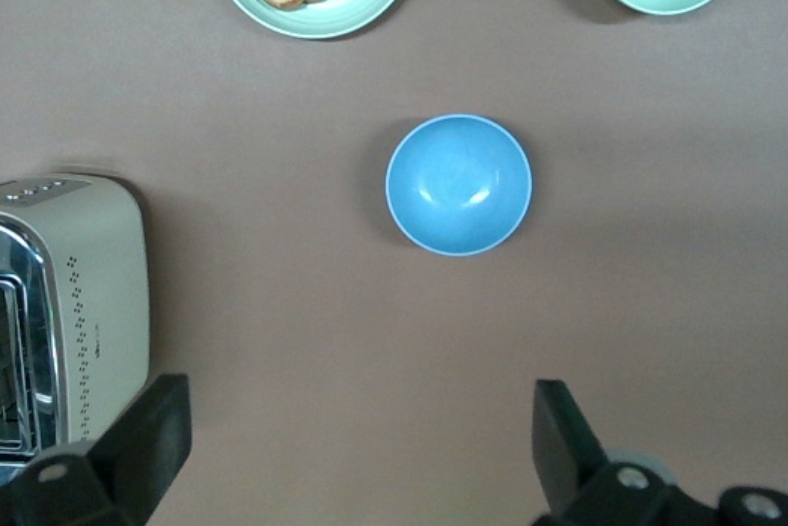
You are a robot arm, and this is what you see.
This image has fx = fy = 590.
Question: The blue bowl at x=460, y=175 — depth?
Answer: The distance between the lens and the blue bowl at x=460, y=175 is 59.0 cm.

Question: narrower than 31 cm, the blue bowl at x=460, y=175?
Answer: Yes

